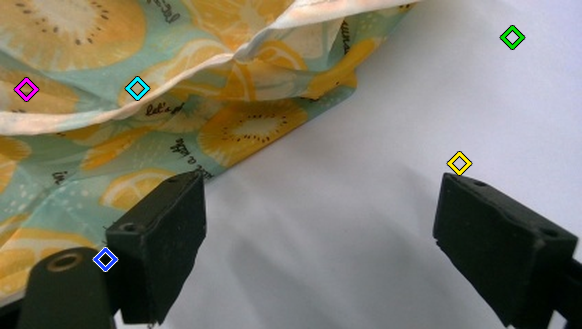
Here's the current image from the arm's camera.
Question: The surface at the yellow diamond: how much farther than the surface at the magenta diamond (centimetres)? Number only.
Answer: 4.3

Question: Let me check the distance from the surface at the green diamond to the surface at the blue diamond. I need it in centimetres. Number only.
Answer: 21.0

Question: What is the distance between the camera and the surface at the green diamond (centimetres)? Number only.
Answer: 16.3

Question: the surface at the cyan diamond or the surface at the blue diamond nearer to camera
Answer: surface at the blue diamond

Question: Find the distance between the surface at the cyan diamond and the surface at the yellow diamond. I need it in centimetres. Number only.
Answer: 12.8

